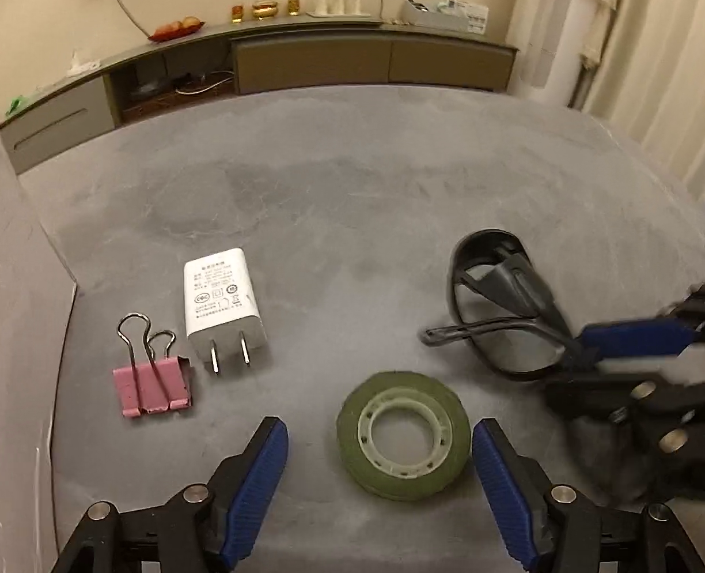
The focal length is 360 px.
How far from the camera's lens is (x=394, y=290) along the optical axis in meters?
0.17

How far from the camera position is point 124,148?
28.8 cm

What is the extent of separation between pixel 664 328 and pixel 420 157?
0.684 ft

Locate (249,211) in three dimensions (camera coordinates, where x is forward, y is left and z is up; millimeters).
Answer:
(208, 63, 47)

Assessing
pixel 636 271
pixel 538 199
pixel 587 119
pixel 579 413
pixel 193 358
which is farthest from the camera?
pixel 587 119

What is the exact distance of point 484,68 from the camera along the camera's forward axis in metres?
1.26

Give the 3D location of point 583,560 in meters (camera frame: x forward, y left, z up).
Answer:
(0.042, -0.044, -0.052)

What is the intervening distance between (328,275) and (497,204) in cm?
13.3

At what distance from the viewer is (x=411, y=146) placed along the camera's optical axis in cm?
27.3

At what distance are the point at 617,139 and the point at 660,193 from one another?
0.508ft

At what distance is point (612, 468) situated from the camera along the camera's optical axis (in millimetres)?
109

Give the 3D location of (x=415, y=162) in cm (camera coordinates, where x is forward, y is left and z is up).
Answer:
(25.5, -4.6, 9.5)

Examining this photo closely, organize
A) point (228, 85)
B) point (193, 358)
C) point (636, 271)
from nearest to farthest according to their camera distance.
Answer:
point (193, 358)
point (636, 271)
point (228, 85)

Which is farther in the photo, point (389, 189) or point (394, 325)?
point (389, 189)

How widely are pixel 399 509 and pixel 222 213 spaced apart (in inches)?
7.40

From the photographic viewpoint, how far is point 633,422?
79 mm

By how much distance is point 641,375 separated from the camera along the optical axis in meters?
0.09

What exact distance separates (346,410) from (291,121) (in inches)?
10.77

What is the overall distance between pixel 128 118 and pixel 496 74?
153.9 cm

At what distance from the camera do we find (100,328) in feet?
0.49

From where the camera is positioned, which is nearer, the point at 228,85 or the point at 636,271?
the point at 636,271

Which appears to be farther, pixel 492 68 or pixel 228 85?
pixel 492 68

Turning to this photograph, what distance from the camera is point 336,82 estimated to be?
1.21m
